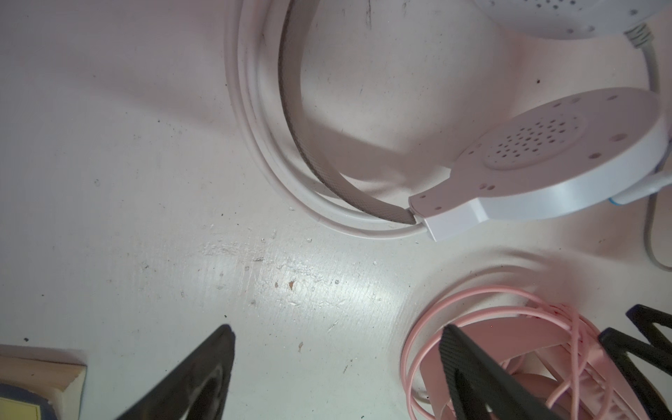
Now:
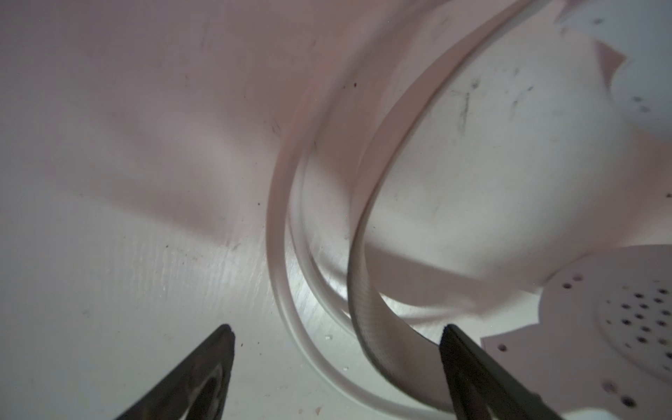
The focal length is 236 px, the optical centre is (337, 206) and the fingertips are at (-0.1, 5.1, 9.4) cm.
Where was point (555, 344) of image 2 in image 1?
[455, 181]
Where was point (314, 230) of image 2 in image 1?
[270, 108]
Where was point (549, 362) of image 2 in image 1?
[449, 191]
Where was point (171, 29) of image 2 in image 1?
out of view
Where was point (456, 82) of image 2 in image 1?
out of view
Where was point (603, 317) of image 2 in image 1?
[486, 155]
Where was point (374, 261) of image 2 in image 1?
[320, 136]
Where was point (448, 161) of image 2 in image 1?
[363, 51]
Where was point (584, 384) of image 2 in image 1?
[470, 191]
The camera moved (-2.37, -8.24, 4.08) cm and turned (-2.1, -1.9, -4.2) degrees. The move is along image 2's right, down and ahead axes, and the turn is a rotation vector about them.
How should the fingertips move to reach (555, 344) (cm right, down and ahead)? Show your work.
Match in image 1: (455, 181)
Lens distortion: small
Corrected for the turn = (455, 181) rotated by (2.1, 1.9, 4.2) degrees = (467, 181)
Disparity in y = 181 - 344 = -163 px
Pixels from centre = 181 - 206 = -25 px
Depth = (focal length * move down - pixels from centre * move ahead) / disparity = (236 * (-8.24) - (-25) * 4.08) / (-163) = (-1944.64 - (-102)) / (-163) = -1842.64 / (-163) = 11.3 cm
Right of the camera ≈ 10.5 cm
Down from the camera ≈ 6.2 cm
Offset = (right, down, depth) - fingertips = (10.5, 6.2, 11.3) - (-0.1, 5.1, 9.4) = (10.6, 1.1, 1.9) cm
Would closing now pinch that exact spot? no
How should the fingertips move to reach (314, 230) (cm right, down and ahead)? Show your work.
Match in image 1: (270, 108)
Lens distortion: small
Corrected for the turn = (270, 108) rotated by (2.1, 1.9, 4.2) degrees = (285, 94)
Disparity in y = 94 - 230 = -136 px
Pixels from centre = 94 - 206 = -112 px
Depth = (focal length * move down - pixels from centre * move ahead) / disparity = (236 * (-8.24) - (-112) * 4.08) / (-136) = (-1944.64 - (-456.96)) / (-136) = -1487.68 / (-136) = 10.9 cm
Right of the camera = (x - centre x) * depth / focal length = (314 - 337) * 10.9 / 236 = -1.1 cm
Down from the camera = (y - centre y) * depth / focal length = (230 - 206) * 10.9 / 236 = 1.1 cm
Offset = (right, down, depth) - fingertips = (-1.1, 1.1, 10.9) - (-0.1, 5.1, 9.4) = (-1.0, -4.0, 1.5) cm
Would closing now pinch that exact spot? no
